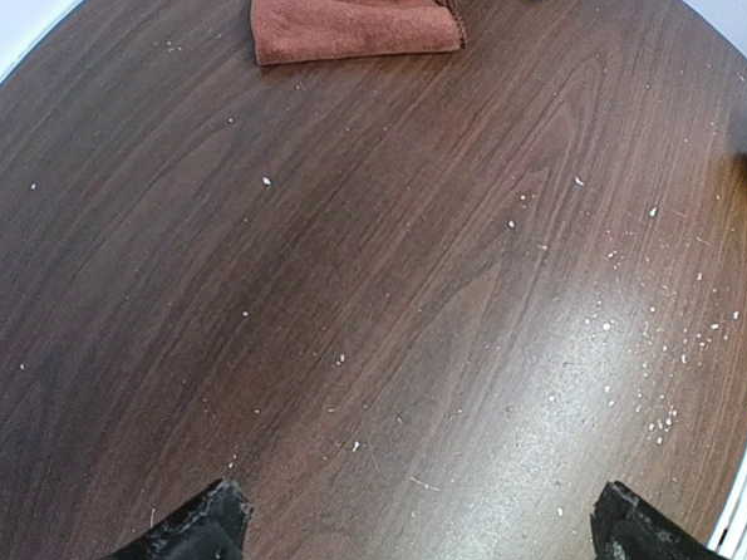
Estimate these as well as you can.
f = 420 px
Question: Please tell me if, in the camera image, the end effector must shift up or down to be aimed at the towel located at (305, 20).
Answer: Up.

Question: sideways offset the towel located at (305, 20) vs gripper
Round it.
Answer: Left by 8 cm.

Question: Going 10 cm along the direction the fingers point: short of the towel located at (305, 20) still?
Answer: Yes.

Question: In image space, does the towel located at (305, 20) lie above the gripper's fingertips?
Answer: Yes.

